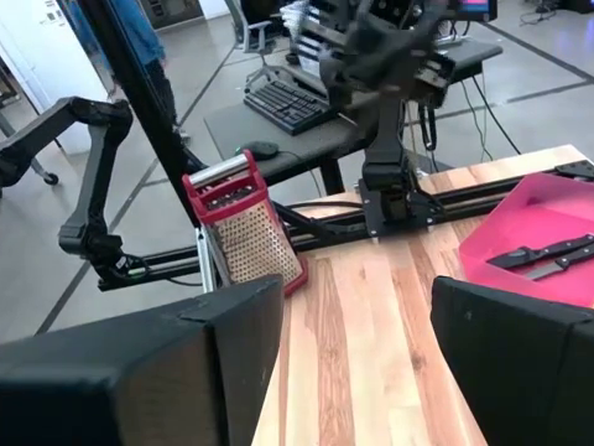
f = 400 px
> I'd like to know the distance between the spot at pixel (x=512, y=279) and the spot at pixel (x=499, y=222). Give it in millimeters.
Around 150 mm, point to point.
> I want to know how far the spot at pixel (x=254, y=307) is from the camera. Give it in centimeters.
It's 8.3 cm away.
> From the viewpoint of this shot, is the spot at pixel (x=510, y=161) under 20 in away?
No.
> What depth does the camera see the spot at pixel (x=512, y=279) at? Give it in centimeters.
54.6 cm or so.
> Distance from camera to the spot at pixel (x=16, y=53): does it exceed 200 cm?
Yes.
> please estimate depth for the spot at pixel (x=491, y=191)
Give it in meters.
Roughly 0.789 m from the viewpoint.
